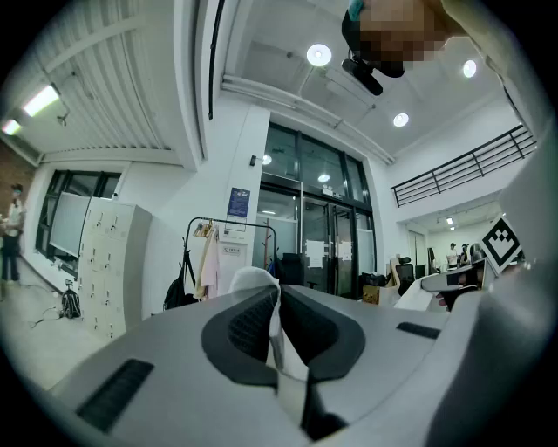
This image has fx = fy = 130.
Query: Give me the depth of point (350,137).
Result: 367 centimetres
Query: Checking: how far is point (317,183) from my camera right now?
Result: 336 centimetres
Query: Guess how far point (175,256) is from the lens.
Result: 154 centimetres
Query: I'd like the distance from the camera to point (323,175).
Result: 355 centimetres
